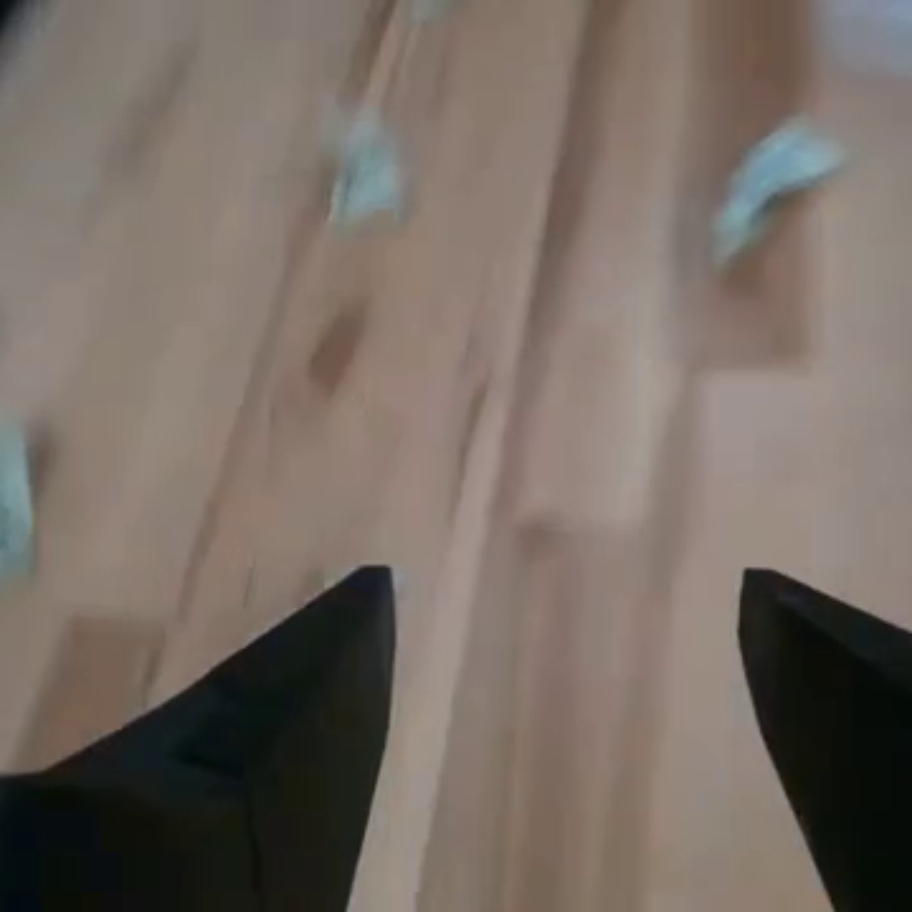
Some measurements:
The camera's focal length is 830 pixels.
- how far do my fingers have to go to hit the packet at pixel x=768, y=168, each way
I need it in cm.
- right by 7.9 centimetres; up by 5.0 centimetres; forward by 19.5 centimetres
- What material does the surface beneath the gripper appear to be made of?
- The surface appears to be made of wood or a wood-look laminate.
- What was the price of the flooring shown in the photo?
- The price of the flooring cannot be determined from the photo.
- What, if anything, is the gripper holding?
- Nothing
